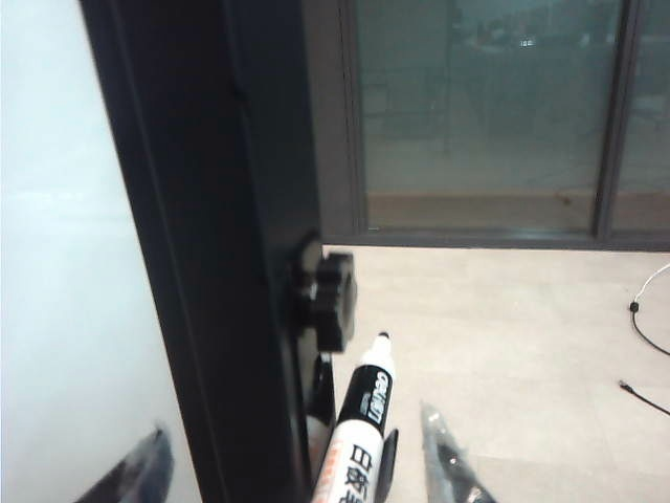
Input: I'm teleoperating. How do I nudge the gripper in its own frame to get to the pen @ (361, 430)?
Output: 1.4 centimeters to the right, 3.5 centimeters down, 2.9 centimeters forward
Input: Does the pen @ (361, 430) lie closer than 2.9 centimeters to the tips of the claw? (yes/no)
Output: no
